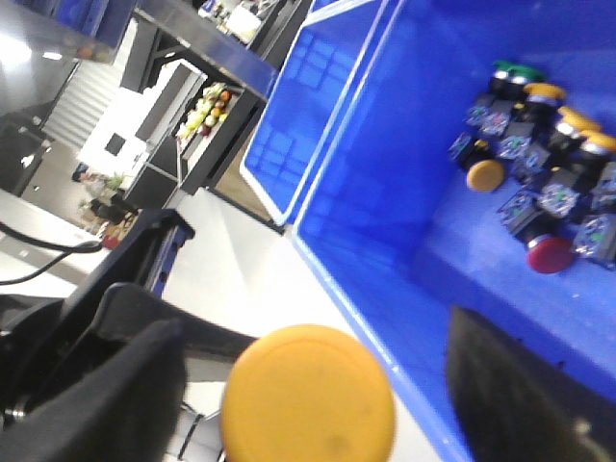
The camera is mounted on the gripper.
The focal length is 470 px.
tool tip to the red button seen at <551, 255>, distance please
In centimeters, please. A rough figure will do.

35cm

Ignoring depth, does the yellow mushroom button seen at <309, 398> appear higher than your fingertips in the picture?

no

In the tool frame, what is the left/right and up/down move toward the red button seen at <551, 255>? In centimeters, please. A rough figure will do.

right by 21cm; down by 10cm

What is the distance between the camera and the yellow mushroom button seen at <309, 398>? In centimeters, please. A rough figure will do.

10cm

